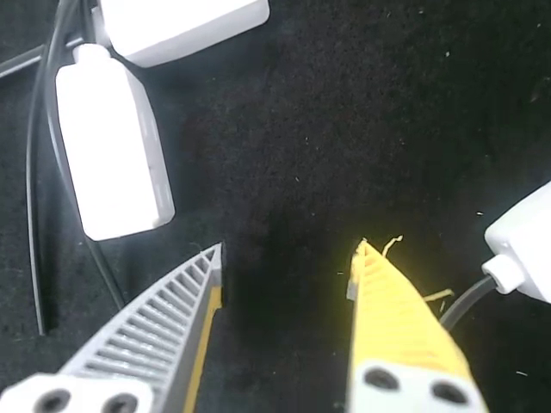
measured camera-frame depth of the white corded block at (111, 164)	10.9 cm.
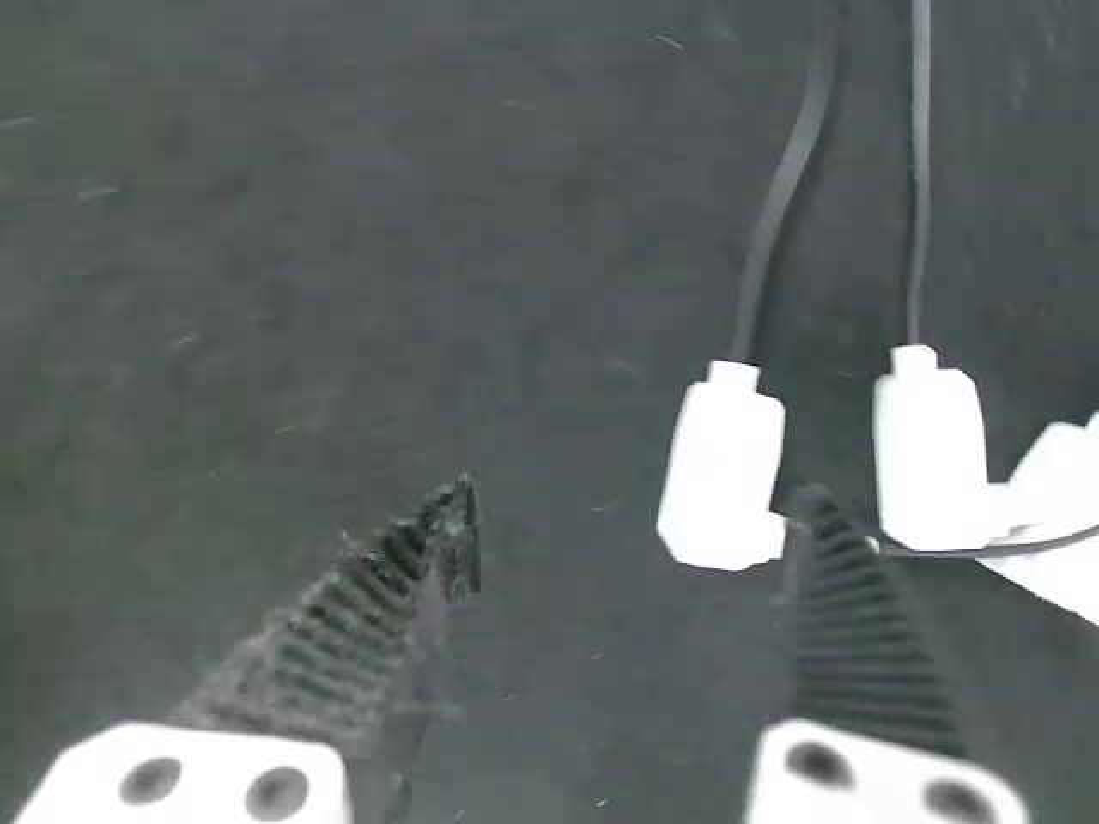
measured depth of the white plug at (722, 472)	21.7 cm.
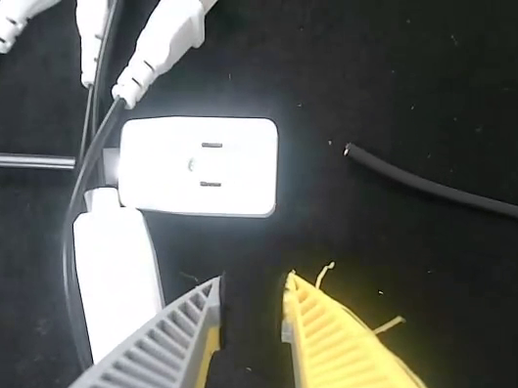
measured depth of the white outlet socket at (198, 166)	13.9 cm.
